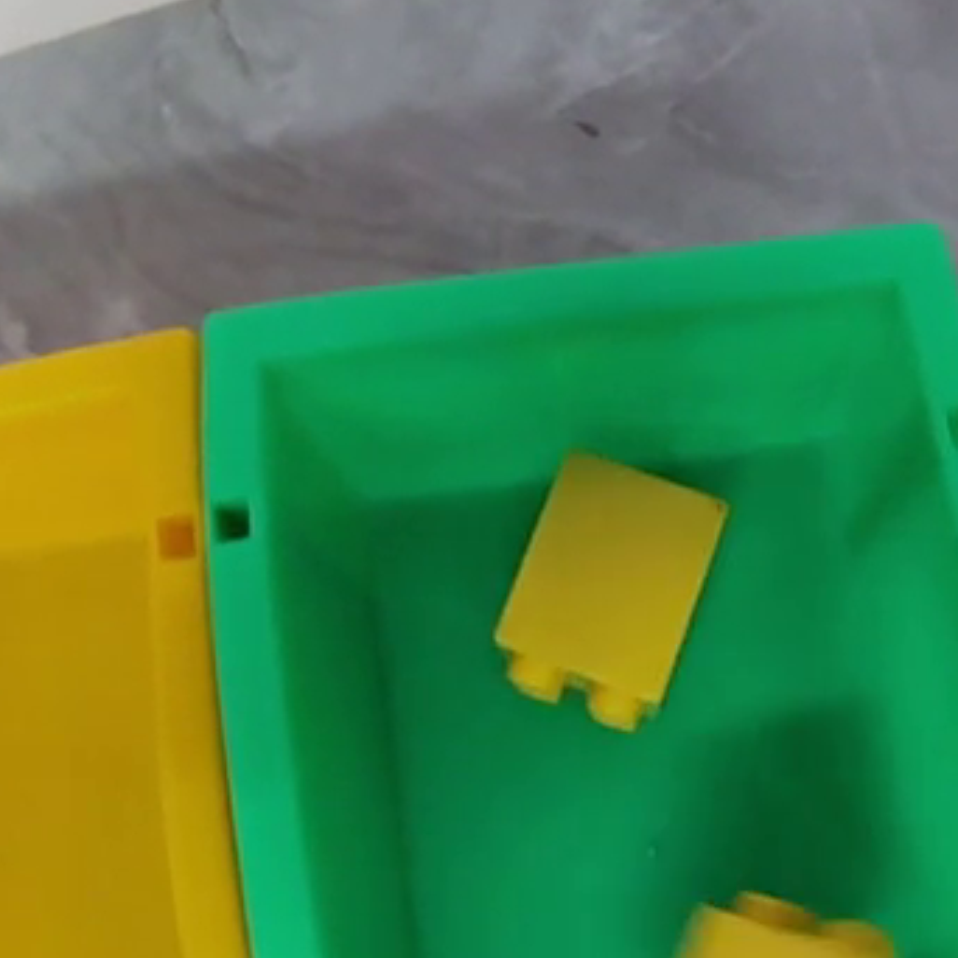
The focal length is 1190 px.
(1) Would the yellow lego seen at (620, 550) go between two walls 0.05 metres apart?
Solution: Yes.
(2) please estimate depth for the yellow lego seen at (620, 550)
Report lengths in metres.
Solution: About 0.212 metres.
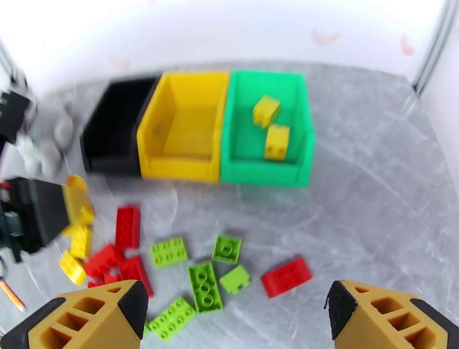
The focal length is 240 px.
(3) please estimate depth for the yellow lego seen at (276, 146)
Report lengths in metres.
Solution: About 0.349 metres.
